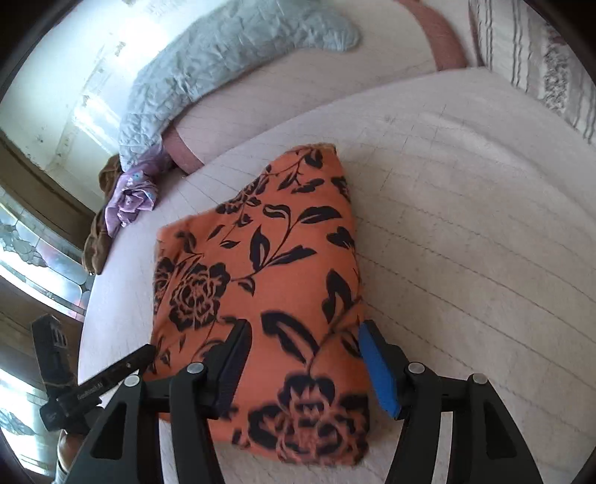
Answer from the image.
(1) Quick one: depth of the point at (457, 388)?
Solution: 6.1cm.
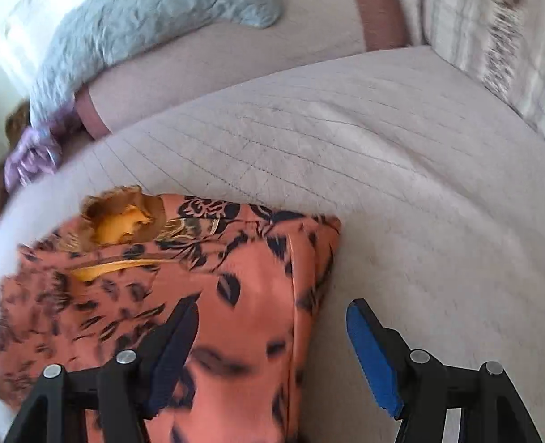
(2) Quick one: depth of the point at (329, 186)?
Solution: 25.3cm.
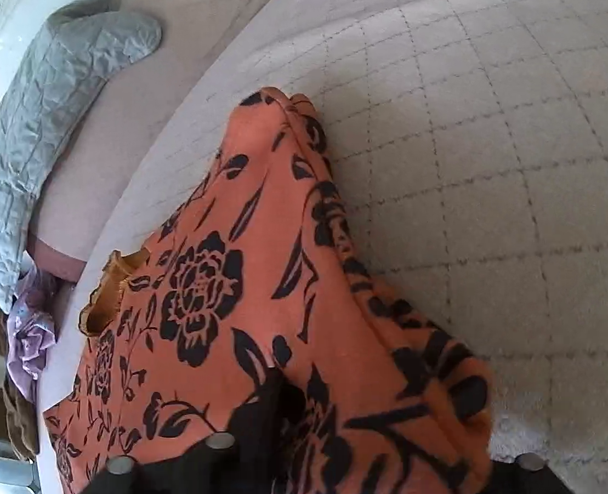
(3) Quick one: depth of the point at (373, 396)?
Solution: 7.5cm.
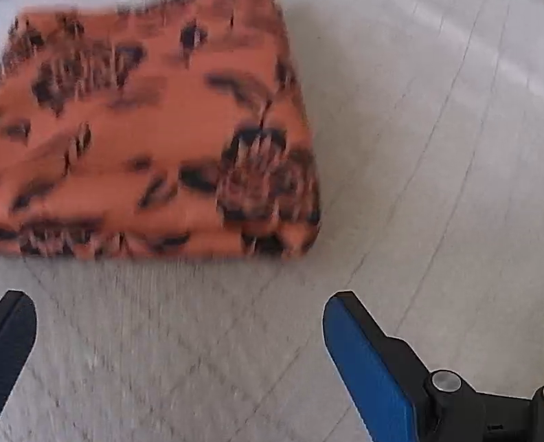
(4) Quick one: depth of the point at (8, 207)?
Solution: 20.8cm.
